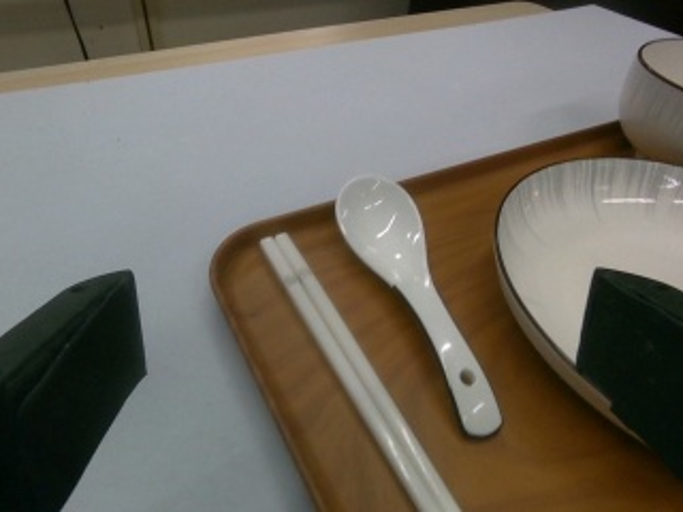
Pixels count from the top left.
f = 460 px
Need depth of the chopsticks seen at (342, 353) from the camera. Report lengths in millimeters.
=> around 188 millimeters
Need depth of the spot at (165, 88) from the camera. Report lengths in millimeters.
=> around 348 millimeters
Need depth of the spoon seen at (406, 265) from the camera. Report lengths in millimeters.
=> around 218 millimeters
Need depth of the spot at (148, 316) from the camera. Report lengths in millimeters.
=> around 197 millimeters
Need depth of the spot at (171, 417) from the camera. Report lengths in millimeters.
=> around 167 millimeters
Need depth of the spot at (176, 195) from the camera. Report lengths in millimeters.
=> around 259 millimeters
